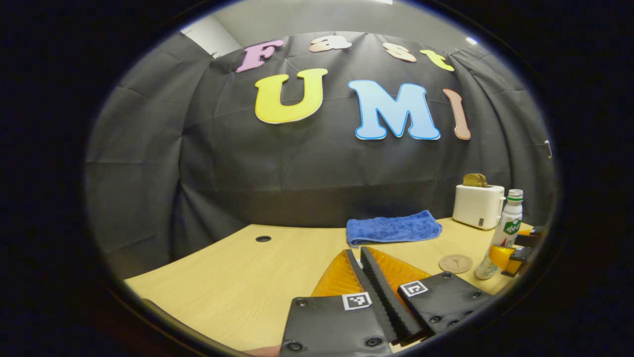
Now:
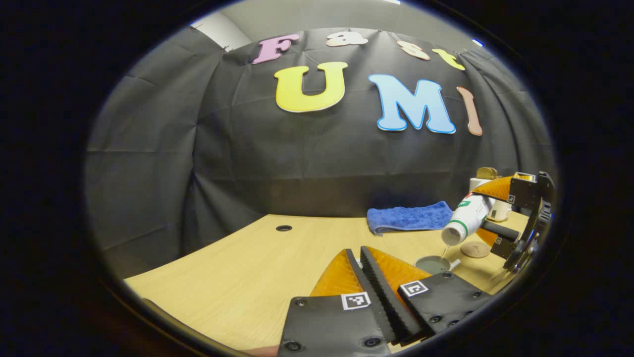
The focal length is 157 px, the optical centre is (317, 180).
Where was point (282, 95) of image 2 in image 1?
[261, 105]
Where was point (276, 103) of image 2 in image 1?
[255, 114]
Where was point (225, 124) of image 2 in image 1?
[208, 135]
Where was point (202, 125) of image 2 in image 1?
[187, 135]
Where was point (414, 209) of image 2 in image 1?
[396, 219]
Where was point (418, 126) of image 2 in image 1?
[399, 133]
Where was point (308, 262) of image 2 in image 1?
[280, 274]
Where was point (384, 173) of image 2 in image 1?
[363, 183]
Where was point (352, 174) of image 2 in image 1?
[331, 185]
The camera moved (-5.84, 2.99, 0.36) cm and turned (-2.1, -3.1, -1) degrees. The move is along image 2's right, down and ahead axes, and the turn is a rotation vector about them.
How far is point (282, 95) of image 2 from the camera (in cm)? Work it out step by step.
Match in image 1: (261, 105)
Lens distortion: too large to triangulate
Depth ≈ 64.5 cm
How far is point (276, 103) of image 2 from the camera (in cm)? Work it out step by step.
Match in image 1: (255, 114)
Lens distortion: too large to triangulate
Depth ≈ 65.4 cm
